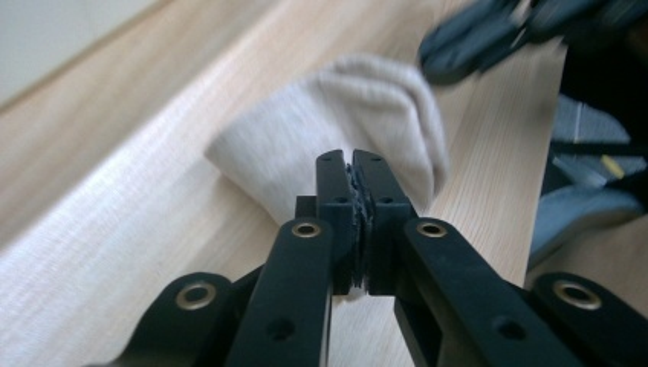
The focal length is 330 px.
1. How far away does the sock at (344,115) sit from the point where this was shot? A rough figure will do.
0.11m.
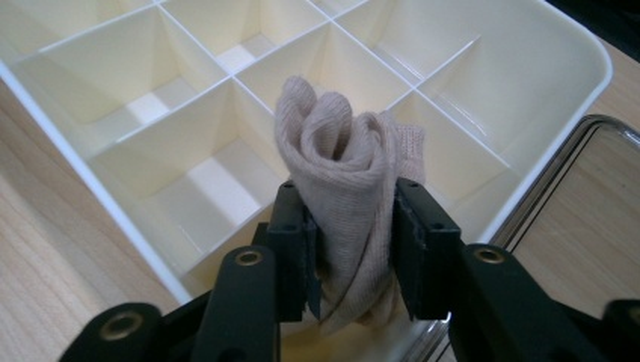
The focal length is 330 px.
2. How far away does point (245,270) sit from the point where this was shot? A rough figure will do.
0.06m.
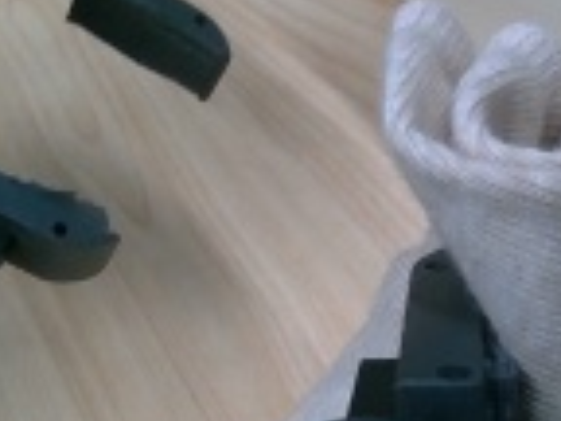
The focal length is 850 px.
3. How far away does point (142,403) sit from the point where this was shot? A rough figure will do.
0.24m.
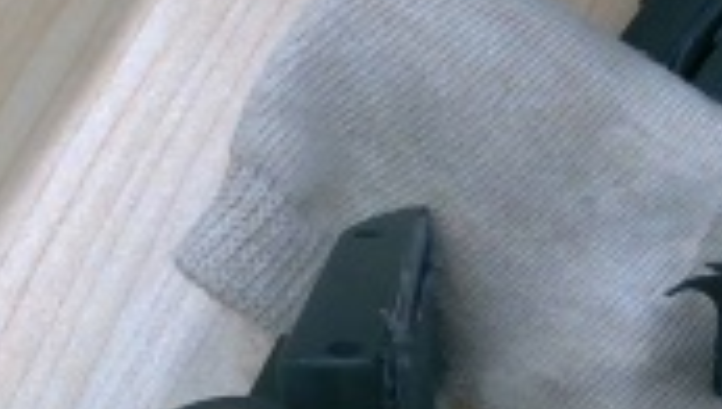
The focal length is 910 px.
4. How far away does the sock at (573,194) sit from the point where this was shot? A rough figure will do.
0.10m.
